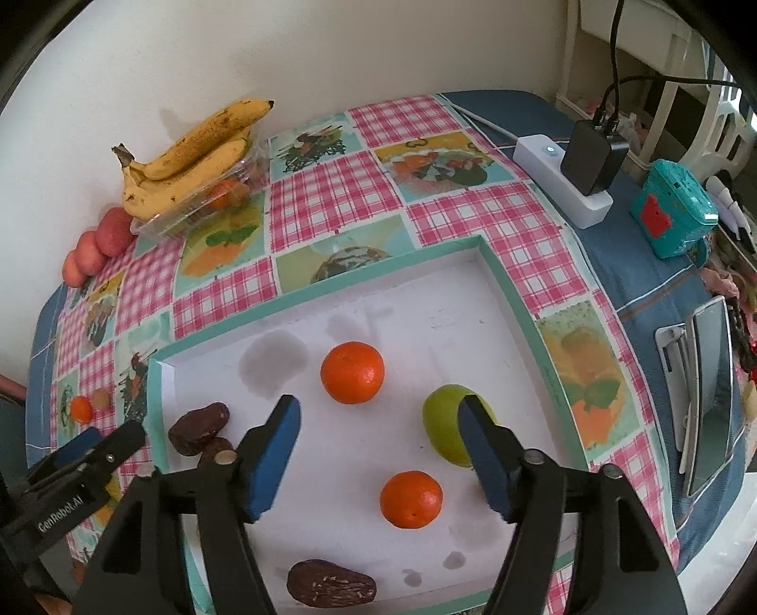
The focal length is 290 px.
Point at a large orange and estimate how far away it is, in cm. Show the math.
Position in the image: (352, 372)
Edges: (320, 373), (384, 373)
Apparent span = 384 - 320 = 64 px
Actual span ≈ 3.9 cm
Distance = focal length · actual span / apparent span = 290 · 3.9 / 64 = 17.7 cm
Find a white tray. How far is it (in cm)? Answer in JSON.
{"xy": [516, 302], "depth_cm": 17.1}
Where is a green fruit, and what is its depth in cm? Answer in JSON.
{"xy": [445, 425], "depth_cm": 14.3}
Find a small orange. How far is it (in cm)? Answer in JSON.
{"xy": [411, 499], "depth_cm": 13.3}
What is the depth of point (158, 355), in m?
0.197
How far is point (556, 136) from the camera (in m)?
0.269
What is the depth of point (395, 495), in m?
0.137
